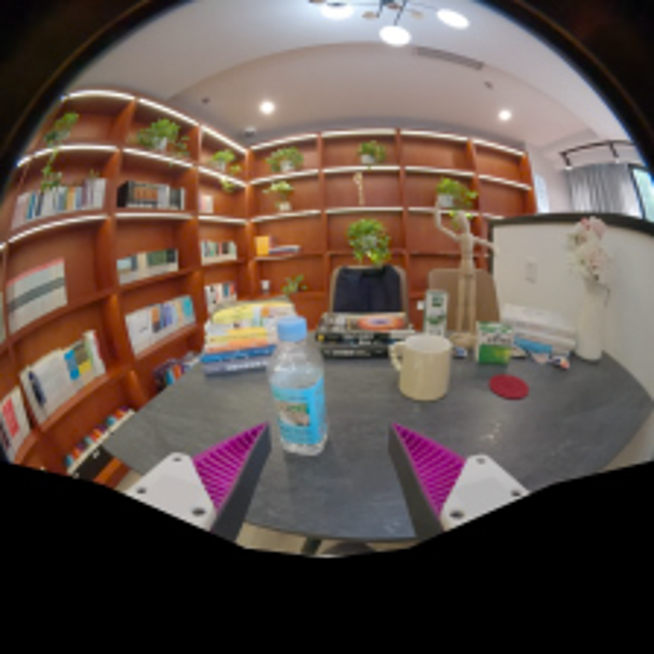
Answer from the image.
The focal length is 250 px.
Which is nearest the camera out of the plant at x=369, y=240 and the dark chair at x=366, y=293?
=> the dark chair
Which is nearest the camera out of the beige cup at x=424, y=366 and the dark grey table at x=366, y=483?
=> the dark grey table
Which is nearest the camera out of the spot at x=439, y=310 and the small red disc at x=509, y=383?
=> the small red disc at x=509, y=383
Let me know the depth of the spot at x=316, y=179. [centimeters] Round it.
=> 238 centimeters
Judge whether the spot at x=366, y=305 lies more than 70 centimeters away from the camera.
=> yep
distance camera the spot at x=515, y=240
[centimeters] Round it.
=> 96 centimeters
